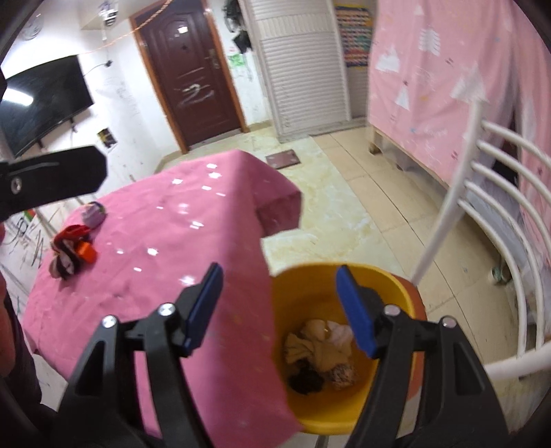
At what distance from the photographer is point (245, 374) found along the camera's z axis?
139 millimetres

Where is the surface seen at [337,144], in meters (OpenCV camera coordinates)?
(0.514, -0.655, 1.766)

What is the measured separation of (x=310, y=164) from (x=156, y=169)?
5.949 feet

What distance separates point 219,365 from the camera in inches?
4.92

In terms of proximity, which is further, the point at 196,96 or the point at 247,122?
the point at 247,122

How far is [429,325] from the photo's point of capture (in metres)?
0.063

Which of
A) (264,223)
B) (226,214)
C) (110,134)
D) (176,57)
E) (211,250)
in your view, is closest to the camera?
(211,250)

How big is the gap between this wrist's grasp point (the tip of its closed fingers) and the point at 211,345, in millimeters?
80

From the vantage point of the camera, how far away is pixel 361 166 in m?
1.471

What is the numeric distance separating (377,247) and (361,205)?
1.017 feet

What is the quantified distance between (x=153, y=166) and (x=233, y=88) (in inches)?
50.38

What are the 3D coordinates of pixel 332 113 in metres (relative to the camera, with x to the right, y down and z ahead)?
(0.507, -1.009, 1.831)

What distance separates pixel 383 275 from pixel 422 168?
46.88 inches

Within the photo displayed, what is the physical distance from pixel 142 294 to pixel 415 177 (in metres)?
1.475

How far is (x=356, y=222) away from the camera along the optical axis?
3.698ft

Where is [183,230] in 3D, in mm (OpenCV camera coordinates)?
(-109, 15, 223)

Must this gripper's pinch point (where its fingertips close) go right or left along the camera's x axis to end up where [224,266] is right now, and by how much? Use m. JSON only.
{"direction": "left", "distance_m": 0.052}

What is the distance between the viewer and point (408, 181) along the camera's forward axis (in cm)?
125.3

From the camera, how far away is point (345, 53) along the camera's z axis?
1.445 metres

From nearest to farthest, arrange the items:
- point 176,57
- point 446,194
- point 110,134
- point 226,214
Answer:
point 226,214 < point 446,194 < point 110,134 < point 176,57

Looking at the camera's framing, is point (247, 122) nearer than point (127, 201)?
No

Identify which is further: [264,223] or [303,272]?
[264,223]

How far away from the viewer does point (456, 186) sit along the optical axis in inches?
9.94

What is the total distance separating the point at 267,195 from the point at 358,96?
1.969 meters

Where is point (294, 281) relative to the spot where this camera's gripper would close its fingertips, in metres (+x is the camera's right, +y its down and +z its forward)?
(0.021, 0.057, 0.173)

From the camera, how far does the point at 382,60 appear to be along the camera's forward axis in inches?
38.00

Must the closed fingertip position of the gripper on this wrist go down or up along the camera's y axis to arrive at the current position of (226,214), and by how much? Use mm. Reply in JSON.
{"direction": "up", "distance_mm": 40}
